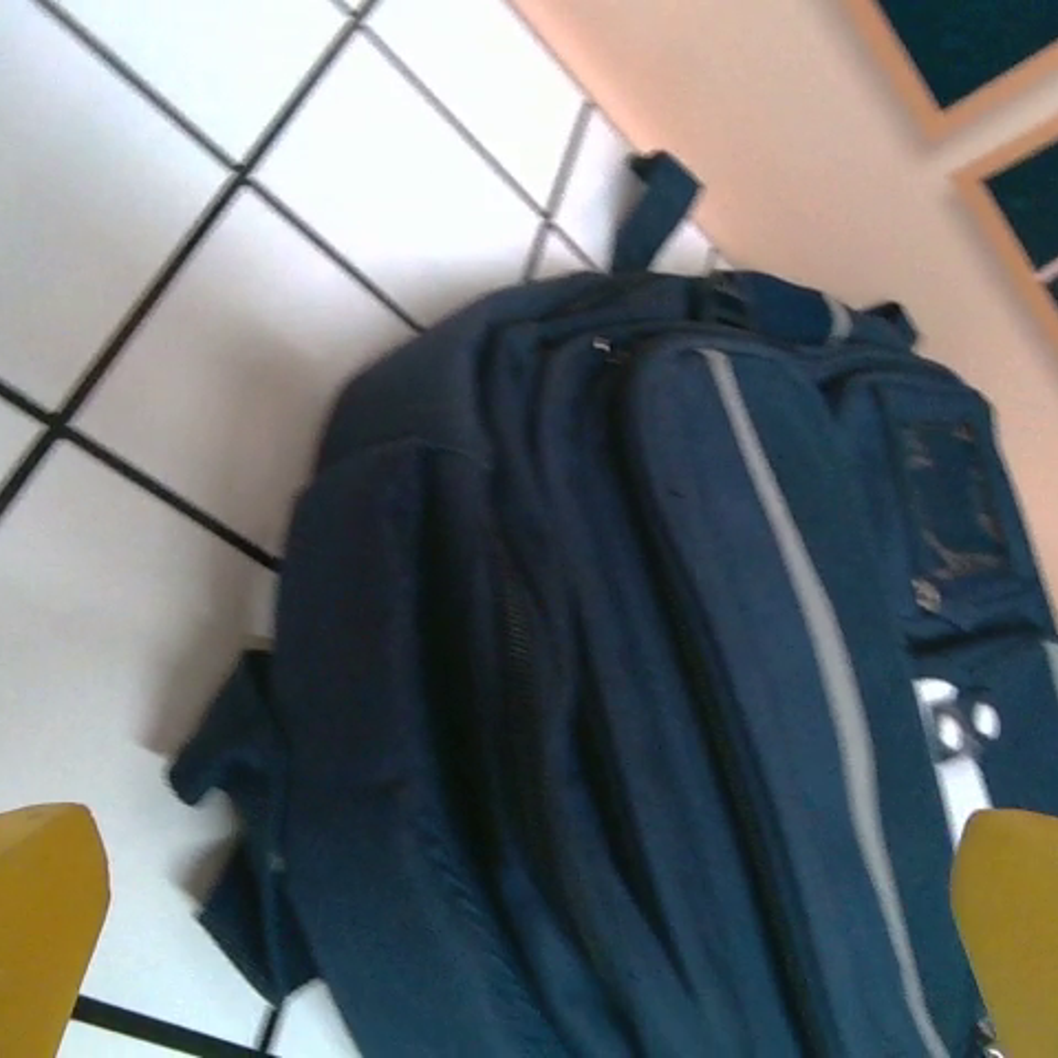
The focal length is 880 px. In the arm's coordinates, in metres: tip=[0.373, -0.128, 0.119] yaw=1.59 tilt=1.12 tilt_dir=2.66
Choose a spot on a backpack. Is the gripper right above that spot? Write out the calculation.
Backpack: at (697, 664)
Where the gripper would land: (109, 891)
Offset right in the picture ~ 0.116 m
Offset up in the picture ~ 0.057 m
Picture right, in the arm's axes = (cos(yaw), sin(yaw)) = (cos(1.59), sin(1.59)) = (-0.019, 1.000)
Picture up, in the arm's axes = (-sin(yaw), cos(yaw)) = (-1.000, -0.019)
Move = offset right * picture right + offset up * picture up = 0.116 * (-0.019, 1.000) + 0.057 * (-1.000, -0.019) = (-0.059, 0.115) m
New position = tip + move = (0.373, -0.128) + (-0.059, 0.115) = (0.314, -0.013) m
Length of the move = sqrt((-0.059)**2 + 0.115**2) = 0.129 m
Lined up (within 0.02 m)? 0.129 >= 0.02, so no
